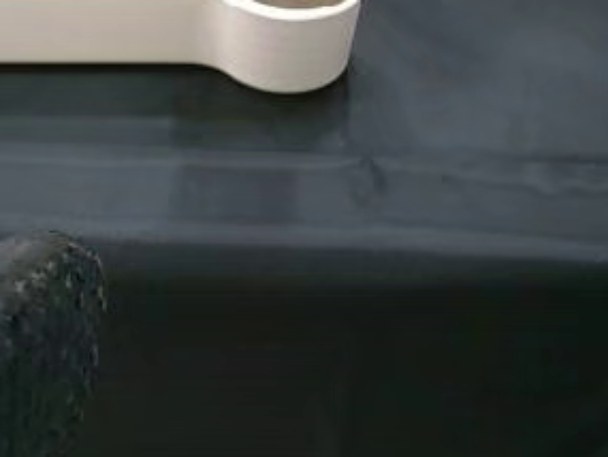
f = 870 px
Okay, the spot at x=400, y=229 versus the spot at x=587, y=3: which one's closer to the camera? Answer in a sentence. The spot at x=400, y=229 is the nearer one.
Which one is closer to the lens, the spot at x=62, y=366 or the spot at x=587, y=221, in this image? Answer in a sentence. The spot at x=62, y=366 is closer.
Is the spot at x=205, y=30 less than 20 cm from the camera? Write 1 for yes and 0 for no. 0
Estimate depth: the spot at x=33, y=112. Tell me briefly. Approximately 30.8 cm.
